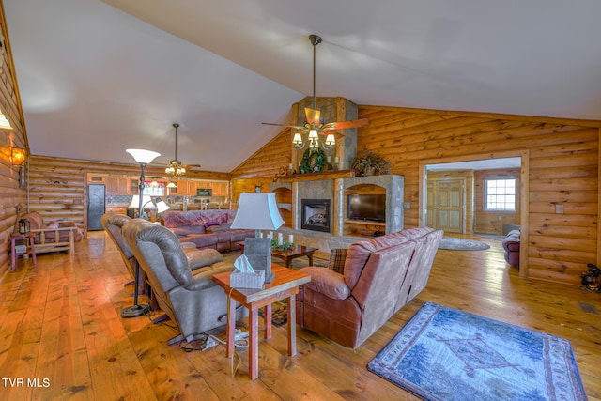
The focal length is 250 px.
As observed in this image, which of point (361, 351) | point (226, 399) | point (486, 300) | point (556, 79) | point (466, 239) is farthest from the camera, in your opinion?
point (466, 239)

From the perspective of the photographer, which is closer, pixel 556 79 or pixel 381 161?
pixel 556 79

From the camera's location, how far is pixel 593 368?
6.04 feet

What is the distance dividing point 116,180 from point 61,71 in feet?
16.4

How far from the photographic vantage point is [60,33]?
12.0ft

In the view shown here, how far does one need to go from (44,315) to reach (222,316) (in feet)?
6.29

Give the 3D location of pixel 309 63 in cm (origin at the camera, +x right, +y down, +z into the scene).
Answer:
(14, -215, 396)

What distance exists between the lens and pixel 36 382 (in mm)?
1664

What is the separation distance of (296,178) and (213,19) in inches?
153

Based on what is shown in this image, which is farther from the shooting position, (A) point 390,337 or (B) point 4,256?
(B) point 4,256

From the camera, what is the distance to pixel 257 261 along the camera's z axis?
1.87 meters

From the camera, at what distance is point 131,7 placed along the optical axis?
332cm

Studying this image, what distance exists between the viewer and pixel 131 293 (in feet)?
10.5

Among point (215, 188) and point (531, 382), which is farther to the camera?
point (215, 188)

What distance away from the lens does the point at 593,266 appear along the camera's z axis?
338 centimetres

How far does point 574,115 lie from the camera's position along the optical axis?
3.31 metres

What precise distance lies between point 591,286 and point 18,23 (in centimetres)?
851

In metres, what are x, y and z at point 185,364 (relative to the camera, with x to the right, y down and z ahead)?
(-0.85, 1.22, 1.87)

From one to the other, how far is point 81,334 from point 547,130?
20.4 ft

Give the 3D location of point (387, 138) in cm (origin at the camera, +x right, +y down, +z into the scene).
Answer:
(190, -136, 552)

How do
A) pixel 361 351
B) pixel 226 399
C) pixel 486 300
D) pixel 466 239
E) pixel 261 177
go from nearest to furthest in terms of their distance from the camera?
pixel 226 399 → pixel 361 351 → pixel 486 300 → pixel 466 239 → pixel 261 177

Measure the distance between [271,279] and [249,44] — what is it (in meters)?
3.43

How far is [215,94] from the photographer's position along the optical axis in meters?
5.63
